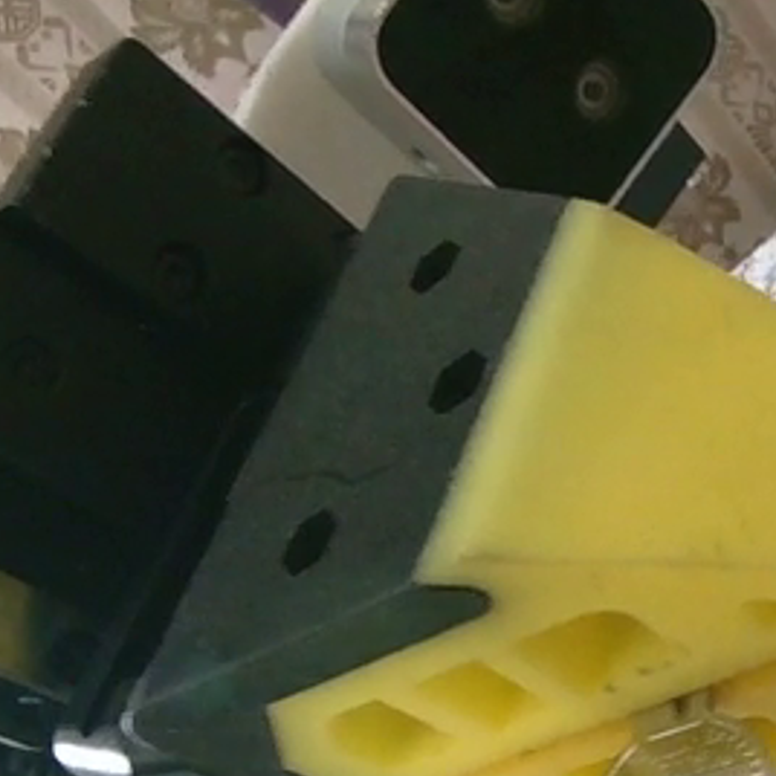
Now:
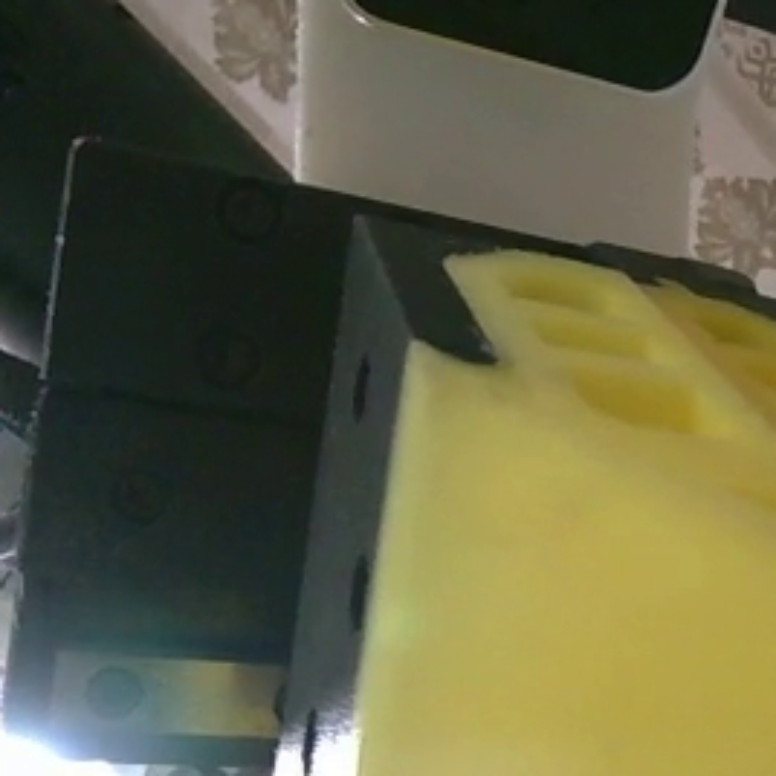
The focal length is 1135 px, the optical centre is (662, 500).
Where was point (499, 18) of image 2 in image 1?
moved
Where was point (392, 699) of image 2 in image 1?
moved
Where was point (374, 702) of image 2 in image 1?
moved
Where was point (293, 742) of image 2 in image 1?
moved
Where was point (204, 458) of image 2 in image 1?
moved
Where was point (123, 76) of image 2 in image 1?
moved
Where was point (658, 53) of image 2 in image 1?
moved
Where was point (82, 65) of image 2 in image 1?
moved
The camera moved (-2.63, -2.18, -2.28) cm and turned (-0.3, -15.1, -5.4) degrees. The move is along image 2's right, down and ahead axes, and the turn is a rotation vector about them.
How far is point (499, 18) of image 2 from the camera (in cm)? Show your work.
Match in image 1: it moved, so can't triangulate
Depth ≈ 11.8 cm
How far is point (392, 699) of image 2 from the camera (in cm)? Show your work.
Match in image 1: it moved, so can't triangulate
Depth ≈ 6.8 cm
